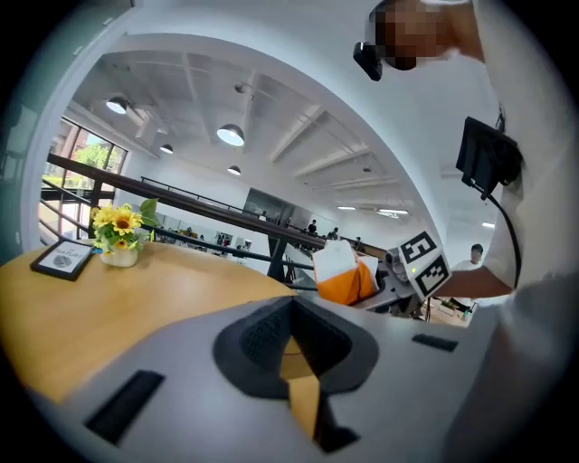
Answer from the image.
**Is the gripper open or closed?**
The gripper looks closed, with its fingertips meeting.

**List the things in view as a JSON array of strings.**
["wooden table", "yellow flowers in a white pot", "framed card", "black gripper fingers", "orange and white item", "black-and-white square markers", "railing", "ceiling lamps", "window", "people"]

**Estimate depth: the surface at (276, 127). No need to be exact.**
338cm.

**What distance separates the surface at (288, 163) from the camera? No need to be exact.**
519cm.

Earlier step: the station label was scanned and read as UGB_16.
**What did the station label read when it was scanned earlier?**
UGB_16

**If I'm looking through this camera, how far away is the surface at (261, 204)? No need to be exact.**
576cm.

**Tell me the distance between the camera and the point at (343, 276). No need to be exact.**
18cm.

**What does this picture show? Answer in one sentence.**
A wide-angle gripper camera view shows a wooden table with yellow flowers and a framed card, an orange and white item beside a device with black-and-white markers, and people in a bright indoor space.

